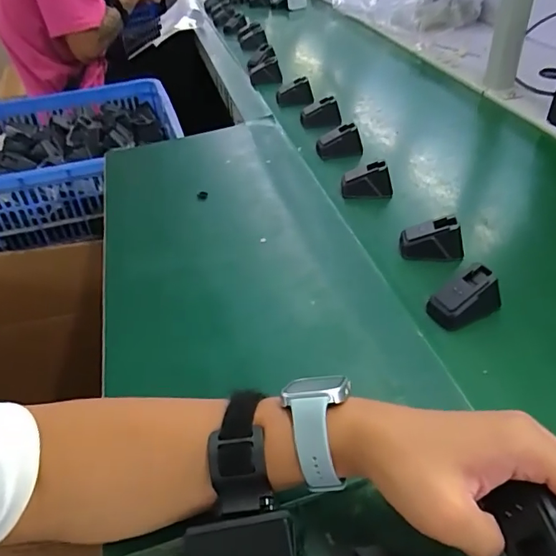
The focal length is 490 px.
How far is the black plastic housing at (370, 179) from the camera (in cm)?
65.0
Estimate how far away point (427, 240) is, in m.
0.531
